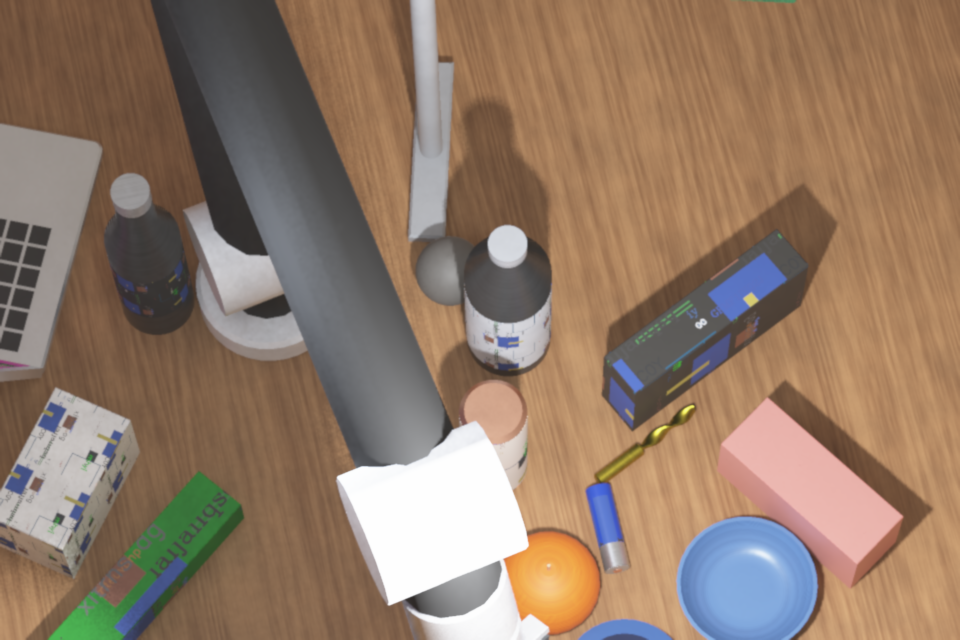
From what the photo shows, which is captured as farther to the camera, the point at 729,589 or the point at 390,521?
the point at 729,589

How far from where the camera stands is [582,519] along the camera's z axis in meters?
2.960

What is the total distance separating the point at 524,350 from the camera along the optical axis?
9.694 ft

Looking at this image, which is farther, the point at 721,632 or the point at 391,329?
the point at 721,632

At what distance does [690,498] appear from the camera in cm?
296.6

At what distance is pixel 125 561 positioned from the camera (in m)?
2.914

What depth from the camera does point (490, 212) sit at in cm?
305.7

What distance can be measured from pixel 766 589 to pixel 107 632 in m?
0.522

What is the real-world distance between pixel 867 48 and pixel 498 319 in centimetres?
44.4

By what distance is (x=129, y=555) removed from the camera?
2916 millimetres

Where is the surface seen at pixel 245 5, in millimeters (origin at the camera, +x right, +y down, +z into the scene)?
(-157, -210, 2468)

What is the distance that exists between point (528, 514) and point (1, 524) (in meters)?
0.420

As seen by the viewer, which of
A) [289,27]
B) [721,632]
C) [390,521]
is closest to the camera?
[390,521]

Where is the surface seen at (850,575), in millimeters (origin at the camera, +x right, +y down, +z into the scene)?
(292, 201, 2909)

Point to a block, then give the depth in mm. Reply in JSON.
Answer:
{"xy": [809, 492], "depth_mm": 2895}

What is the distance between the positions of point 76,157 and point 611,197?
44.5cm

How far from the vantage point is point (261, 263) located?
2881 mm

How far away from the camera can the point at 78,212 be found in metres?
3.048
